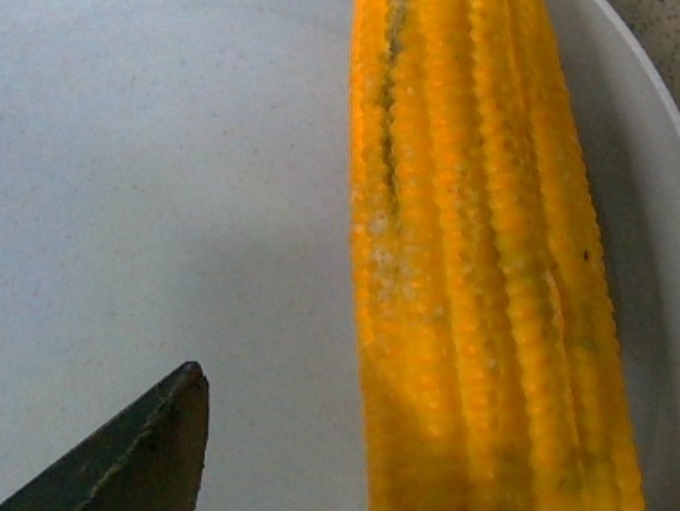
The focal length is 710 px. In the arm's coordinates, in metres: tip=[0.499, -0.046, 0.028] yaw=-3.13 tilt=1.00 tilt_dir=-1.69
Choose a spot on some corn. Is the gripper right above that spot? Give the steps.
Corn: pixel (485, 285)
Spot straight below the gripper: (470, 400)
Offset right in the picture ≈ 0.002 m
Offset up in the picture ≈ 0.018 m
Picture right, in the arm's axes = (cos(yaw), sin(yaw)) = (cos(-3.13), sin(-3.13)) = (-1.000, -0.012)
Picture up, in the arm's axes = (-sin(yaw), cos(yaw)) = (0.012, -1.000)
Move = offset right × picture right + offset up × picture up = 0.002 × (-1.000, -0.012) + 0.018 × (0.012, -1.000) = (-0.002, -0.018) m
New position = tip + move = (0.499, -0.046) + (-0.002, -0.018) = (0.497, -0.064) m
Length of the move = √((-0.002)² + (-0.018)²) = 0.018 m
Lined up (within 0.02 m)? 0.018 < 0.02, so yes
